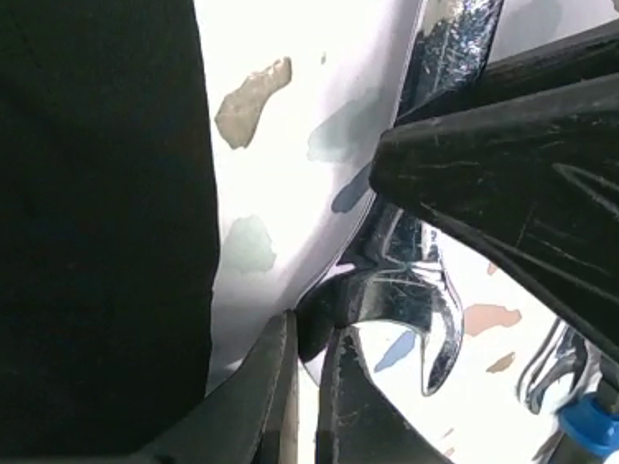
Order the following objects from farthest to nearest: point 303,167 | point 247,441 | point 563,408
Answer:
point 563,408
point 303,167
point 247,441

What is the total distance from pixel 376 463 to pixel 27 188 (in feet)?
0.212

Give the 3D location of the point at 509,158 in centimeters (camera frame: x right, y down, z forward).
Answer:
(3.3, -1.2, 10.4)

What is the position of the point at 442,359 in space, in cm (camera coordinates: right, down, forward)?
(3.2, 3.1, 15.3)

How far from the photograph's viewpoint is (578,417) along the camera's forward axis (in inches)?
9.52

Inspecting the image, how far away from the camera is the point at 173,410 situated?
0.416ft

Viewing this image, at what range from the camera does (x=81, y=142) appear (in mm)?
96

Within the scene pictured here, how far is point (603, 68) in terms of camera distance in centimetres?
11.0

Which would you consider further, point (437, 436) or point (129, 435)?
point (437, 436)

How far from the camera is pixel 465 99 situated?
0.410ft

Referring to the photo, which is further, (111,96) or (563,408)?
(563,408)

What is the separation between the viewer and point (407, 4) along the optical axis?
0.125 metres

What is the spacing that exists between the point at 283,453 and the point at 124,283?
49 mm

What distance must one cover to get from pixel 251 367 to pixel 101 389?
0.030 m

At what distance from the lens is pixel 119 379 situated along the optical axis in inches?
4.69

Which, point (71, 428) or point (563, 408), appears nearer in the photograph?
point (71, 428)

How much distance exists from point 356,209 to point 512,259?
0.136ft

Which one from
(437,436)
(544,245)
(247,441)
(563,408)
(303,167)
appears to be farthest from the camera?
(563,408)

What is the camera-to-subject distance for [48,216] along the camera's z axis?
0.101 meters

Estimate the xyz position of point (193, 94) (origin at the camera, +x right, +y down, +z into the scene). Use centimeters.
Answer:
(-1.7, -2.1, 9.7)

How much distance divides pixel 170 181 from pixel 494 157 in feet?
0.176

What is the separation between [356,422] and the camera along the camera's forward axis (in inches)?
3.38

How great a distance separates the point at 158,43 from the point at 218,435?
0.053m
